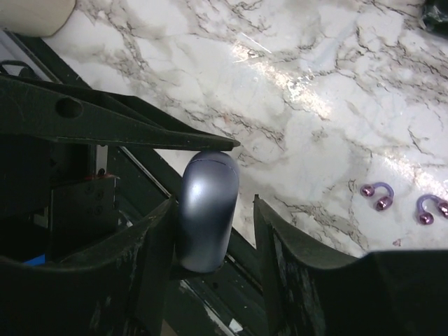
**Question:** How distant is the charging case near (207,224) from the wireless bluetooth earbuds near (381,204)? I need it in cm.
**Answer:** 20.8 cm

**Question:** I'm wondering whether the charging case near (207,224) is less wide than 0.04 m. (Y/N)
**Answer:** Y

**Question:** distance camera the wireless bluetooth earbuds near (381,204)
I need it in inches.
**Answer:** 10.2 in

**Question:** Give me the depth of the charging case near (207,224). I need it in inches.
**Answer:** 4.8 in

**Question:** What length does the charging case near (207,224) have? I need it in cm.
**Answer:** 6.1 cm

